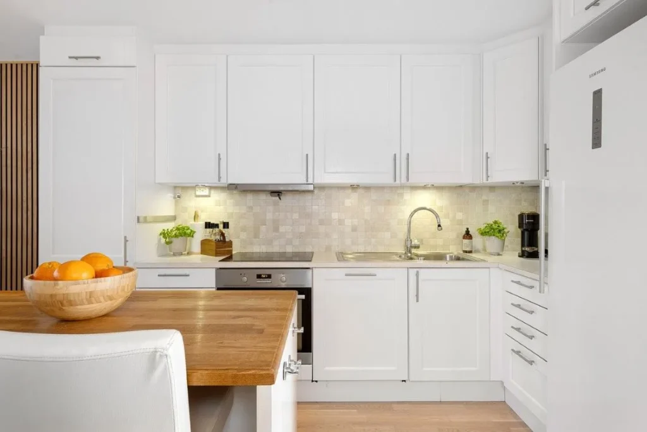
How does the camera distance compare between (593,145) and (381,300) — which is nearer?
(593,145)

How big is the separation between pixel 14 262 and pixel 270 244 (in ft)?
6.02

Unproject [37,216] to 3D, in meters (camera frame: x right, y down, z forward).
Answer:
(-2.07, 0.00, 2.92)

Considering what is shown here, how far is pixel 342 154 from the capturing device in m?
2.87

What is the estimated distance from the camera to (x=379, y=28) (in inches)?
103

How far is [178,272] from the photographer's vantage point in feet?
8.70

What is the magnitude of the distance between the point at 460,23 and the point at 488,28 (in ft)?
0.68

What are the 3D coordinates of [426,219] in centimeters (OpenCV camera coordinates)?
(82, 3, 322)

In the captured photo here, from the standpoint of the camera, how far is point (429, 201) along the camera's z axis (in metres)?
3.21

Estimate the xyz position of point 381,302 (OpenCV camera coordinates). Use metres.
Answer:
(0.38, 0.57, 2.65)

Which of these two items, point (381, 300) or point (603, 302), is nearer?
point (603, 302)

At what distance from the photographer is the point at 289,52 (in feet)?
9.39

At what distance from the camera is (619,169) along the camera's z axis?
1346 mm

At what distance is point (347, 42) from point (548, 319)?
2.13 meters

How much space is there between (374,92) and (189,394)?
230 cm

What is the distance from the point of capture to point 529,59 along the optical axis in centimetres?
256

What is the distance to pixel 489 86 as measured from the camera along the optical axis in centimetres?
277

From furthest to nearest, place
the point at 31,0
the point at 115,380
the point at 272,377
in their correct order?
the point at 31,0
the point at 272,377
the point at 115,380

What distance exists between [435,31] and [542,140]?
0.99 m

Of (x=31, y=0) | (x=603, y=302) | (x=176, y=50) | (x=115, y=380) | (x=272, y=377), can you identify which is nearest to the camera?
(x=115, y=380)

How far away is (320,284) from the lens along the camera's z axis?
8.71ft

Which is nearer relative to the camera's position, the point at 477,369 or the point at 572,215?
the point at 572,215

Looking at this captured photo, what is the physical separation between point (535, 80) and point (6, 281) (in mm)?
3847
